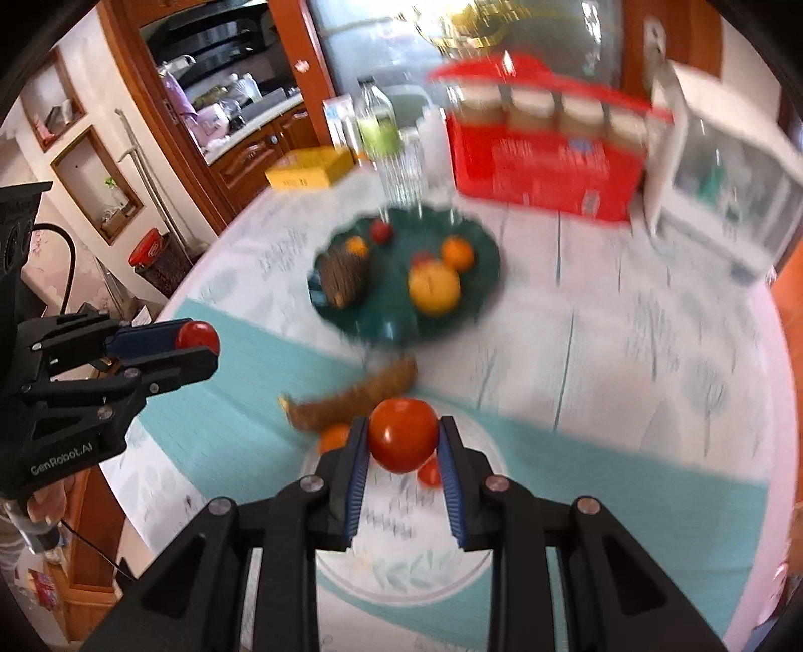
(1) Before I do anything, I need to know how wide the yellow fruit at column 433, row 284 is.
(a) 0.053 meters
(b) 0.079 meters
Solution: a
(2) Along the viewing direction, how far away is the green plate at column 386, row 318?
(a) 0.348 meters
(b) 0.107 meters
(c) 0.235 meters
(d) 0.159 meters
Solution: a
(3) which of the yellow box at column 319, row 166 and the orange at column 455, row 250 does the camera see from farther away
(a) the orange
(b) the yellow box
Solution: b
